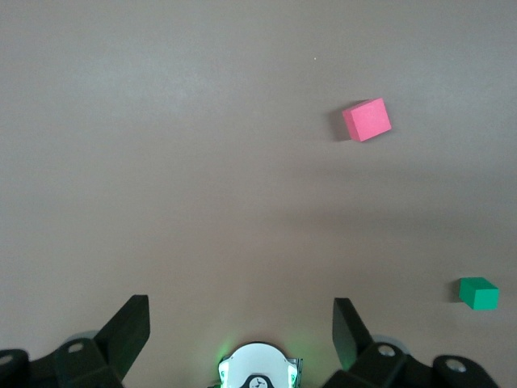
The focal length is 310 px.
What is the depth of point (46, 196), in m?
0.66
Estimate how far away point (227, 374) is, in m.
0.72
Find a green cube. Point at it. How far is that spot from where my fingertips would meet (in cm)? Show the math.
Where the fingertips would meet: at (241, 315), depth: about 16.4 cm
Green cube: at (478, 293), depth: about 65.2 cm
Ahead = object depth - fingertip depth = 65.2 - 16.4 = 48.8 cm
Right of the fingertips: about 46.8 cm
Down from the fingertips: about 13.9 cm
Distance = sqrt(ahead^2 + right^2 + down^2) = sqrt(48.8^2 + 46.8^2 + 13.9^2) = 69.0 cm
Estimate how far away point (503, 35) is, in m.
0.58
